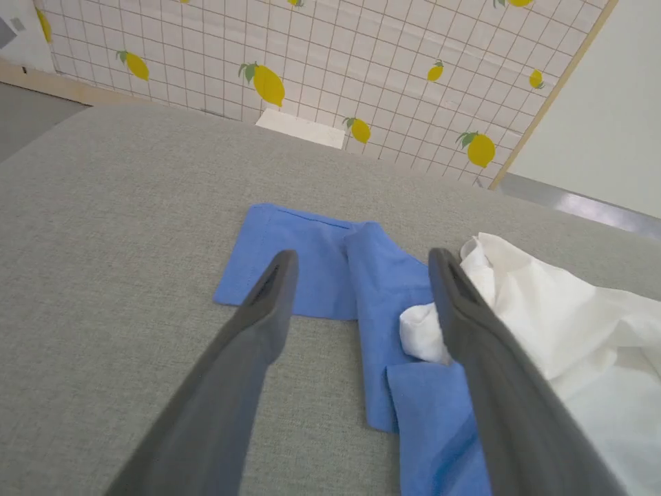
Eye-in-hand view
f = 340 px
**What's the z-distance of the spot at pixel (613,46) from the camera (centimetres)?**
Approximately 83.8 centimetres.

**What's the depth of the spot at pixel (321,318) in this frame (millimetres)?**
Approximately 248 millimetres.

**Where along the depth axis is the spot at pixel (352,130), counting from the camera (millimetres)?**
Approximately 922 millimetres.

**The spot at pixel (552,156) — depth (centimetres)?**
Approximately 108.6 centimetres.

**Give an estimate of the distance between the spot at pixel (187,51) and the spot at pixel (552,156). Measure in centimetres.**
Approximately 114.5 centimetres.

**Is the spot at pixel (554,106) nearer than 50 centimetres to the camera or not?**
Nope.

